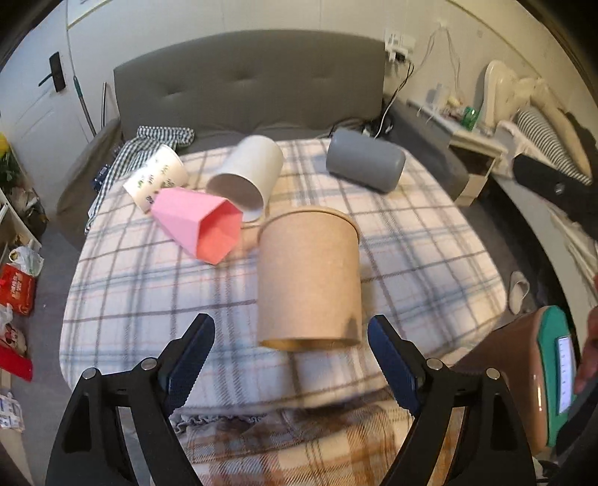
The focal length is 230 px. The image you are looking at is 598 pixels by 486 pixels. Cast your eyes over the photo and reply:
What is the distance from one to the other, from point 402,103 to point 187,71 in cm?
90.1

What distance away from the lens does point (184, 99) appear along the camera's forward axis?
679mm

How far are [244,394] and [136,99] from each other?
1.072 metres

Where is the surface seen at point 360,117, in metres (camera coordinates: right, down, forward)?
(0.297, -0.591, 0.820)

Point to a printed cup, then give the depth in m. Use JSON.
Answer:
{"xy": [157, 178], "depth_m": 0.247}

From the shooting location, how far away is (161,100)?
2.152 ft

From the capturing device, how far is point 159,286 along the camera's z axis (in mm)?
210

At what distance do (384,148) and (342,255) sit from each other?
20.4cm

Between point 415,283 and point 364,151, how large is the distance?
17.6 centimetres

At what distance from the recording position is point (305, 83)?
70.5cm

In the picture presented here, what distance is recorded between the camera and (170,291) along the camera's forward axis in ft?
0.680

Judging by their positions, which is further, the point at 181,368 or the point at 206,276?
the point at 206,276

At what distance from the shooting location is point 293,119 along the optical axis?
2.672 feet

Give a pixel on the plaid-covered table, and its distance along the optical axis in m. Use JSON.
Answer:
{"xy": [150, 299], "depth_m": 0.200}

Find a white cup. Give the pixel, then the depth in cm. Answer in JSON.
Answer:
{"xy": [249, 176], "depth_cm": 21.3}

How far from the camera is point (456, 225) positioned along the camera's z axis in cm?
27.3

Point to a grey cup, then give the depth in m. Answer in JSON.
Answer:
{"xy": [364, 161], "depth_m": 0.270}

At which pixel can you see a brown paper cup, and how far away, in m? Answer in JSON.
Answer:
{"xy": [310, 280], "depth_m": 0.135}

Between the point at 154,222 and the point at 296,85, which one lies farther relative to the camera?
the point at 296,85

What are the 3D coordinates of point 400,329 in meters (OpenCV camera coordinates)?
(0.102, 0.068, 0.189)

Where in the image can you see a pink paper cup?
[202,228]

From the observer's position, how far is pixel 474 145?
0.684 m

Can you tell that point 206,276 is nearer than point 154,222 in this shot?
Yes
